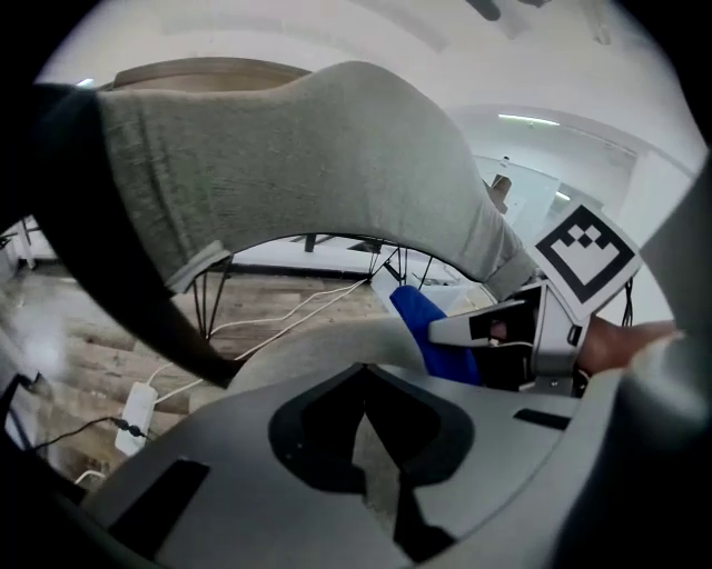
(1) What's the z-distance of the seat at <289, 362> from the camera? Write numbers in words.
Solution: Fifteen centimetres
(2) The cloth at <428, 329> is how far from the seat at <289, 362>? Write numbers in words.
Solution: Fifteen centimetres
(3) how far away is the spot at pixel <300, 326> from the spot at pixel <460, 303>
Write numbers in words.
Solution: One hundred thirty-three centimetres
